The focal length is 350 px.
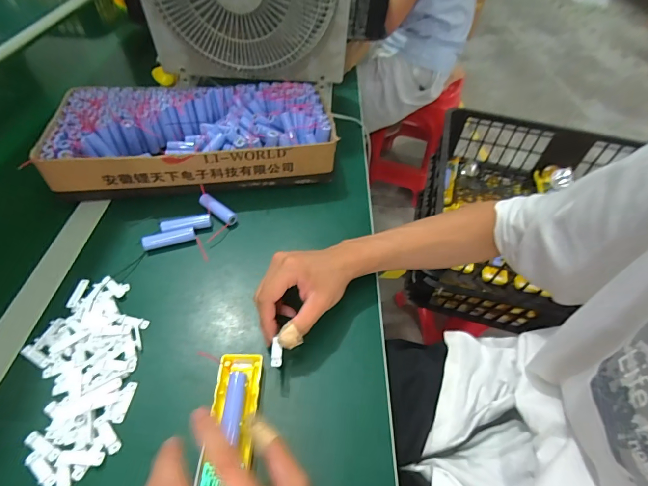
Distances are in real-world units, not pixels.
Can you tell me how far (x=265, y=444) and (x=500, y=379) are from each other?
308 millimetres

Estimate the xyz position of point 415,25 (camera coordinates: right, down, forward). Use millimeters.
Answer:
(313, -742, 1186)

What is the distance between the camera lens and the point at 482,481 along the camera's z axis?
1.202 ft

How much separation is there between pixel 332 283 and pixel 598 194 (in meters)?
0.269

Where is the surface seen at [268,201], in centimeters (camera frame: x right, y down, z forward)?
(-8.6, -6.5, 54.3)

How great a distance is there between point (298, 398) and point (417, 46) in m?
1.244

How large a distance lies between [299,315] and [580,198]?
1.004ft

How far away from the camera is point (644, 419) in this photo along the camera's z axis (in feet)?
0.833

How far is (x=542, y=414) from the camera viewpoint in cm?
36.9

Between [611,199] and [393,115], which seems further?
[393,115]

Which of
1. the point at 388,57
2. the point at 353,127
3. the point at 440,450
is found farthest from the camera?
the point at 388,57

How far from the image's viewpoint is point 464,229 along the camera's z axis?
0.435m

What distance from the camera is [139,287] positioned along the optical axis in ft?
1.415

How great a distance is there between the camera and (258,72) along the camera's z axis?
2.200ft

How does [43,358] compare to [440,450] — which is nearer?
[43,358]

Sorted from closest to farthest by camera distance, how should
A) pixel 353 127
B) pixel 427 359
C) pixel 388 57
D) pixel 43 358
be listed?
pixel 43 358, pixel 427 359, pixel 353 127, pixel 388 57

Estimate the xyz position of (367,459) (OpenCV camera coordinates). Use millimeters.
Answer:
(41, 206, 330)

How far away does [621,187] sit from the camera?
30.1 centimetres

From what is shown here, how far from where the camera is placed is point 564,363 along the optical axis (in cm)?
36.8

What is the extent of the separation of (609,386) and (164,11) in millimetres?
755

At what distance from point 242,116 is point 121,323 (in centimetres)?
38.1

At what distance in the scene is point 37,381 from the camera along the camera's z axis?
35.4 cm
